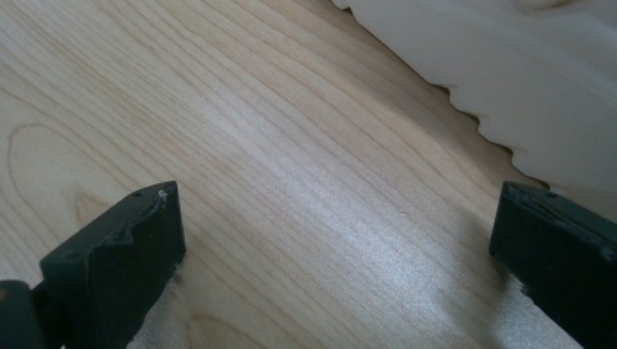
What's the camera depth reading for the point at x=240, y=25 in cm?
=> Around 14.4 cm.
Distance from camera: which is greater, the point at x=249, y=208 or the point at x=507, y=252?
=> The point at x=249, y=208.
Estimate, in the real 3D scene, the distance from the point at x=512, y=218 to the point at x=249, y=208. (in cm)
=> Around 7.5 cm.
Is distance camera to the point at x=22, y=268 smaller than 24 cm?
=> Yes.
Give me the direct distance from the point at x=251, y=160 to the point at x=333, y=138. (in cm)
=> Around 3.1 cm.
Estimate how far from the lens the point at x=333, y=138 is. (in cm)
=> Around 11.7 cm.
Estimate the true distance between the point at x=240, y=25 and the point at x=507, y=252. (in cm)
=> Around 13.5 cm.
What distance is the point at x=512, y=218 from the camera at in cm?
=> Around 7.7 cm.
